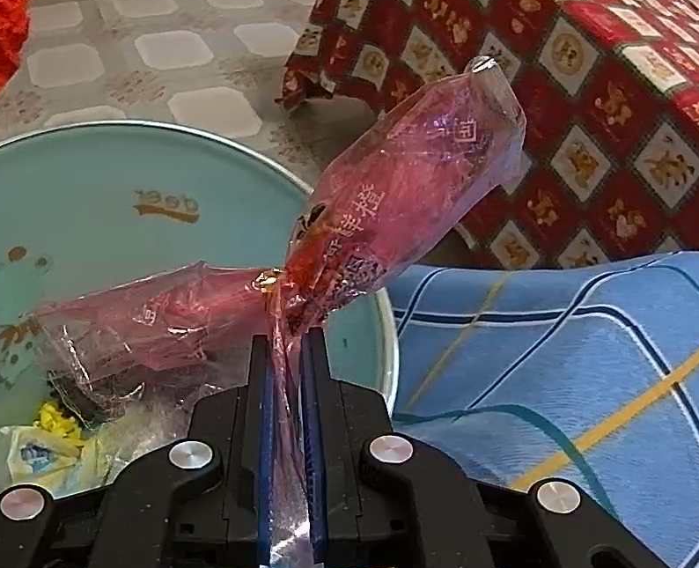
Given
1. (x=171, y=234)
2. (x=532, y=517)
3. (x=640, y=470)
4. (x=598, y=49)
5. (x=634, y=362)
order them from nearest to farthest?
(x=532, y=517) → (x=640, y=470) → (x=634, y=362) → (x=171, y=234) → (x=598, y=49)

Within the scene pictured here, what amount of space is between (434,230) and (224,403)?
65 mm

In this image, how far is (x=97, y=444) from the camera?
30.6 centimetres

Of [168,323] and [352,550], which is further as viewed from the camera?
[168,323]

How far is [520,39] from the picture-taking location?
0.694 meters

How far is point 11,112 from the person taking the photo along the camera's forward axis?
102.0 cm

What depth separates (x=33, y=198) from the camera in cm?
25.0

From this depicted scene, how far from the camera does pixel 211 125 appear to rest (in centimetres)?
116.6

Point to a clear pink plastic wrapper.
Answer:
(400, 198)

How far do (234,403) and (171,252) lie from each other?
237 mm

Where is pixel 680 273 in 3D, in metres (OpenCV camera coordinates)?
(0.202, 0.000, 0.288)

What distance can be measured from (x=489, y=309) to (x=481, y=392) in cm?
8.9

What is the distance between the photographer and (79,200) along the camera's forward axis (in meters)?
0.269

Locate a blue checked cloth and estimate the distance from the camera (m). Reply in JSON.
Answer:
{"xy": [638, 427], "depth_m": 0.208}

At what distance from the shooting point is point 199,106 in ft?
3.923

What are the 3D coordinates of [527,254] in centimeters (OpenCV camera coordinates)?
(27.9, -4.1, 81.8)

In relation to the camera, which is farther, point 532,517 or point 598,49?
point 598,49

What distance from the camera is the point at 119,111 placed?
111.3cm

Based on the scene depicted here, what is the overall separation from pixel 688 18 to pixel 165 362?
121.7 centimetres
